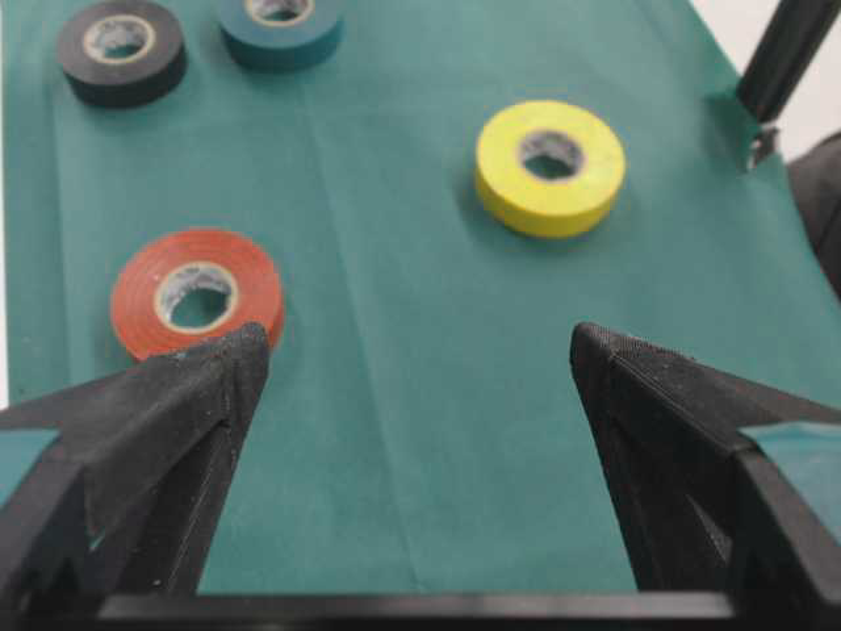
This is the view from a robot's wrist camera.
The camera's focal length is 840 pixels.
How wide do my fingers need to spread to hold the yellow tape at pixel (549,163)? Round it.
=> 0.07 m
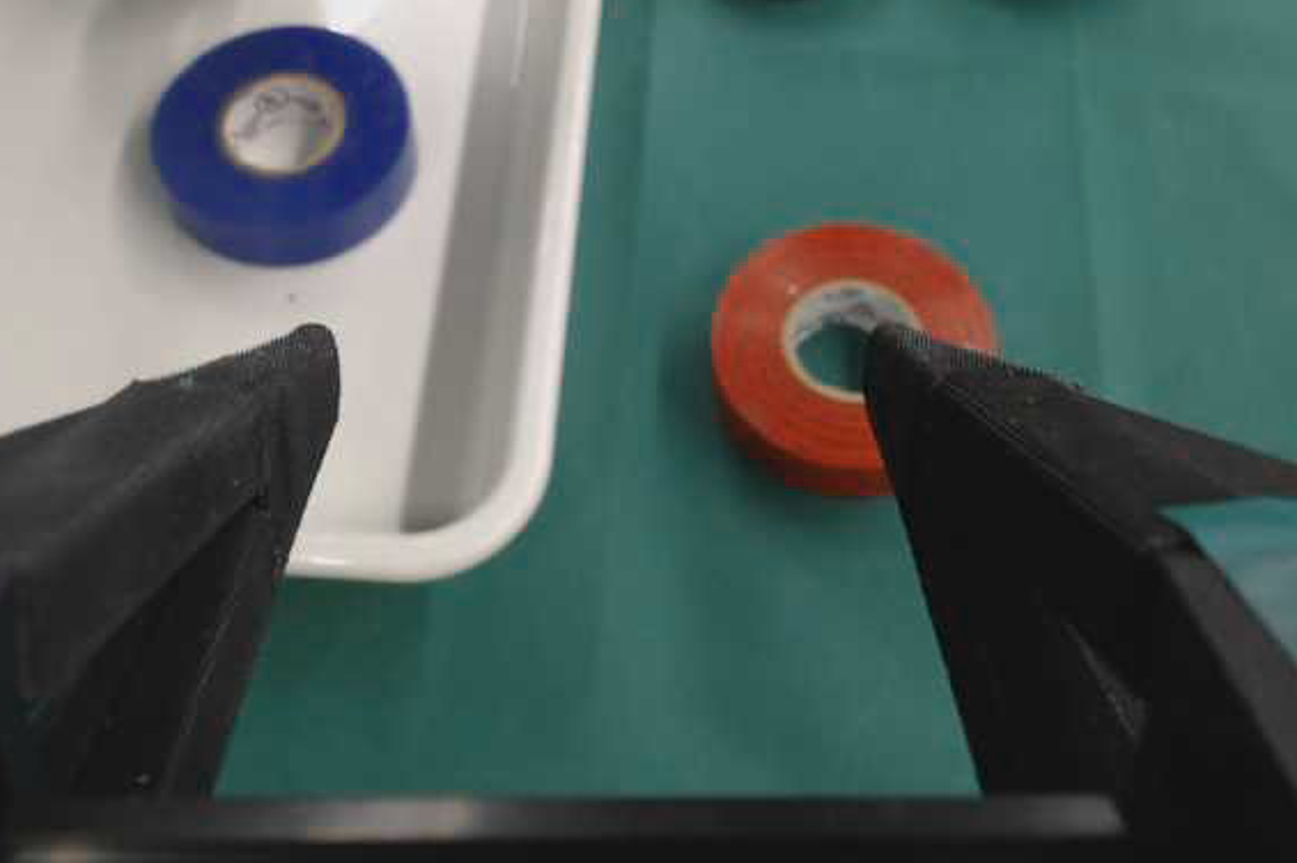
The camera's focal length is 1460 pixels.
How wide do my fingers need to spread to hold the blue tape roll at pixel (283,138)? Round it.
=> 0.07 m
